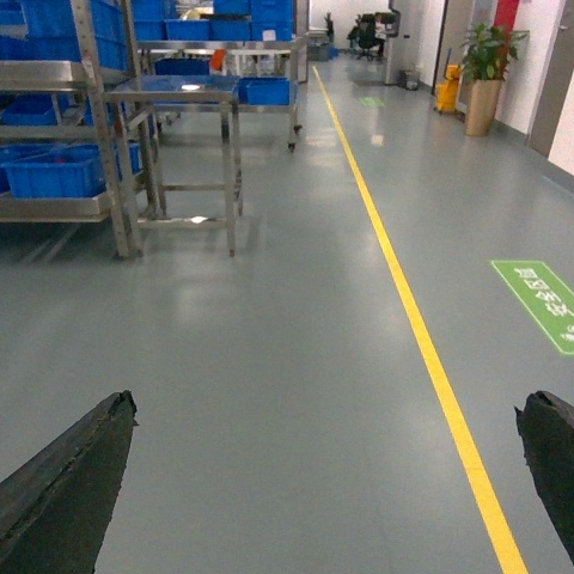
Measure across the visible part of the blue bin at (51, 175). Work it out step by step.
True size ~ 39.7 cm
Edge pixels: (9, 182), (102, 168)
Size in the image = sqrt((102 - 9)**2 + (182 - 168)**2) = 94 px
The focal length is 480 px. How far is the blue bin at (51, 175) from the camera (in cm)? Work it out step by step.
Distance = focal length * true size / size in the image = 480 * 39.7 / 94 = 202.7 cm
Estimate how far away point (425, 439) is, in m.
1.397
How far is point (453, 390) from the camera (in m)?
1.580
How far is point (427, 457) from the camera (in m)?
1.344
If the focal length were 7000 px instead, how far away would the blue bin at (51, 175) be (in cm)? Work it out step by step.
Distance = focal length * true size / size in the image = 7000 * 39.7 / 94 = 2956.4 cm
